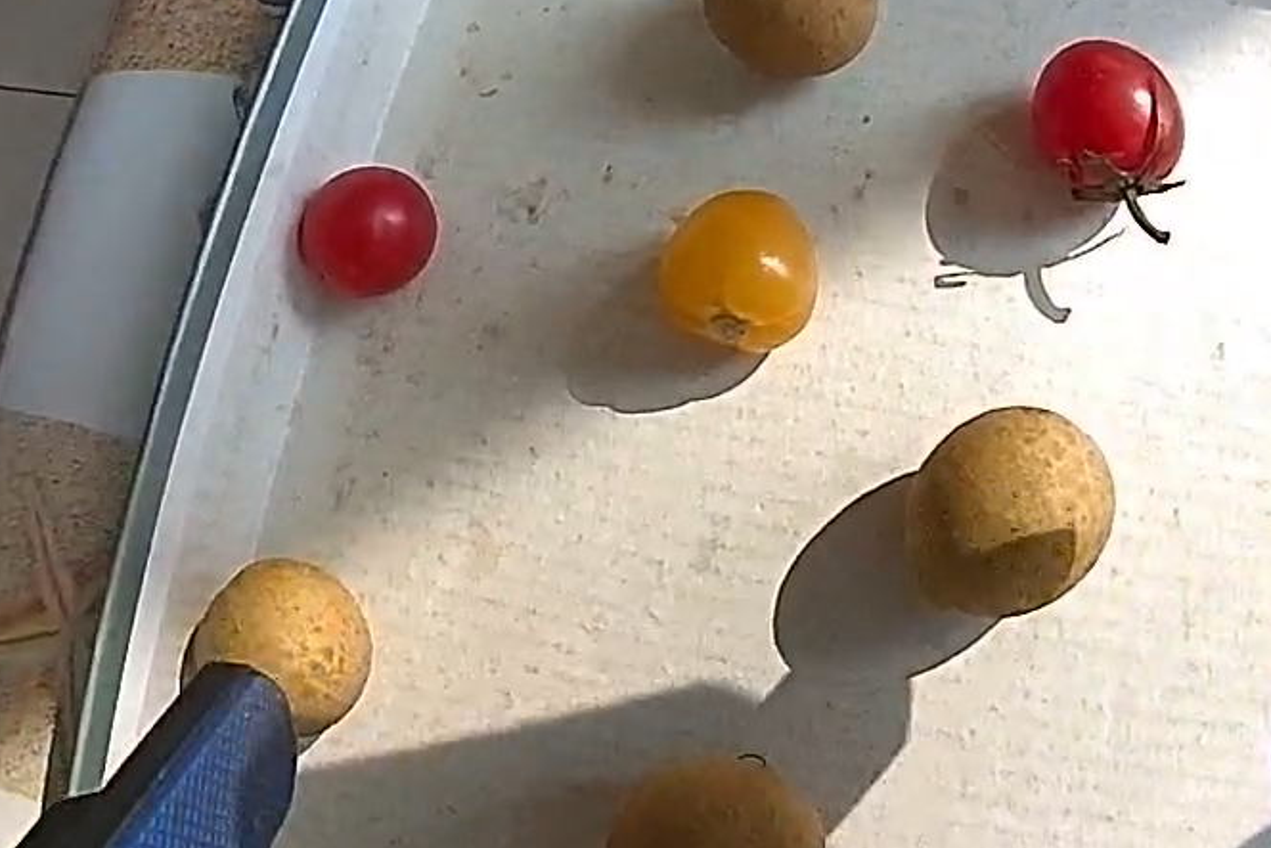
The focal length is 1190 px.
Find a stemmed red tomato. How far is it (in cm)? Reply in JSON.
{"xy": [1111, 127], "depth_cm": 15.6}
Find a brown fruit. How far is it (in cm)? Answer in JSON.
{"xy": [791, 6], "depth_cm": 16.3}
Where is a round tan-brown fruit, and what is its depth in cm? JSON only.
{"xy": [718, 845], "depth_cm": 13.1}
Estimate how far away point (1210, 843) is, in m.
0.15
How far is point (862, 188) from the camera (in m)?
0.18
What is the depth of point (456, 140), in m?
0.19
